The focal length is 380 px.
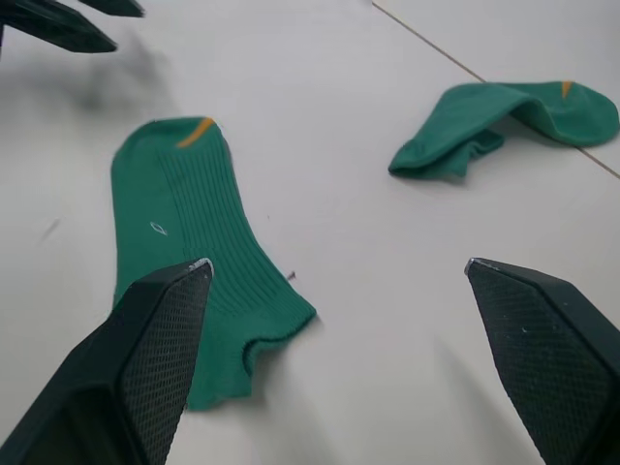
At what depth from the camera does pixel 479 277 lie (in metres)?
0.099

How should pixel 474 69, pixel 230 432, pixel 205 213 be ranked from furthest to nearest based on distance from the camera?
pixel 474 69 > pixel 205 213 > pixel 230 432

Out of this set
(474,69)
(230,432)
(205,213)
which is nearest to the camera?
(230,432)

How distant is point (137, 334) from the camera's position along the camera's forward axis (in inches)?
2.44

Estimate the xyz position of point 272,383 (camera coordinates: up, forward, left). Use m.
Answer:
(-0.066, 0.164, 0.016)

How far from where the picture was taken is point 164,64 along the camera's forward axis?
1.106 ft

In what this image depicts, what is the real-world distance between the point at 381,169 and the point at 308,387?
0.468 ft

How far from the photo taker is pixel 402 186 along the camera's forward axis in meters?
0.235

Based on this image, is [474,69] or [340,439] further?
[474,69]

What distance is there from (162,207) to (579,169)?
0.262 metres

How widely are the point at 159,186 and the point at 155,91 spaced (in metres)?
0.117

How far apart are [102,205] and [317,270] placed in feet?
0.472

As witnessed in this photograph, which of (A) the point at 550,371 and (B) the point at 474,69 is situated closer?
(A) the point at 550,371

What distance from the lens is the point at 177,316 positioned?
0.256 feet

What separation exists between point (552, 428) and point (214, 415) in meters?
0.127

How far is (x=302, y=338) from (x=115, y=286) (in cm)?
10.5

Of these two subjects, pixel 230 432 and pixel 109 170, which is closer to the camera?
pixel 230 432

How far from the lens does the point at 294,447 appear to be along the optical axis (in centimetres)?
14.9

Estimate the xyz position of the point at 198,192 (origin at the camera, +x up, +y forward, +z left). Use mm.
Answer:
(23, 235, 69)

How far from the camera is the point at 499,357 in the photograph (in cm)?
8.7

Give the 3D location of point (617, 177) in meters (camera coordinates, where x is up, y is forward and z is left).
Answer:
(0.033, 0.236, -0.194)

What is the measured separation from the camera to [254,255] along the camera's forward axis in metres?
0.203

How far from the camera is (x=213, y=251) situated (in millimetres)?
207
